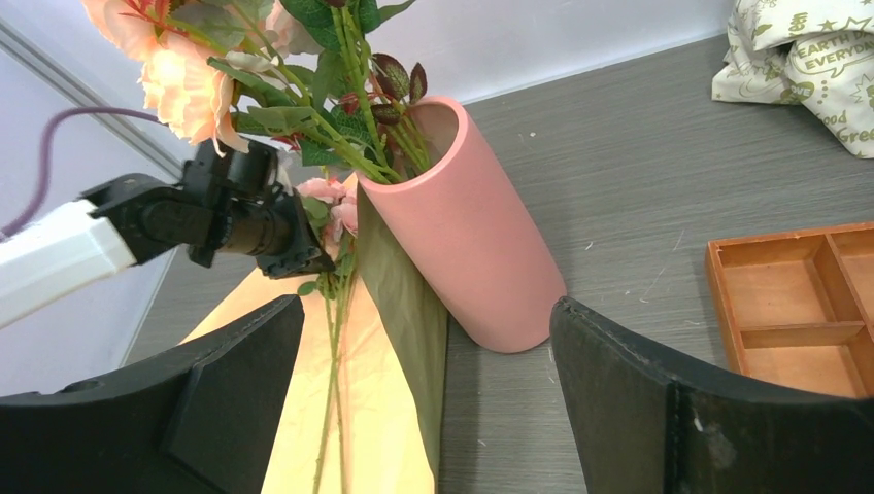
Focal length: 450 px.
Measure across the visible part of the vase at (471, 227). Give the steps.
Real size ≈ 9.9 cm
Endpoints: (416, 265), (519, 196)
Size in the image = √((519 - 416)² + (265 - 196)²) = 124 px
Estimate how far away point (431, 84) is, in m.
0.75
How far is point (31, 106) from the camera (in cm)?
75.7
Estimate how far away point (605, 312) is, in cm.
46.8
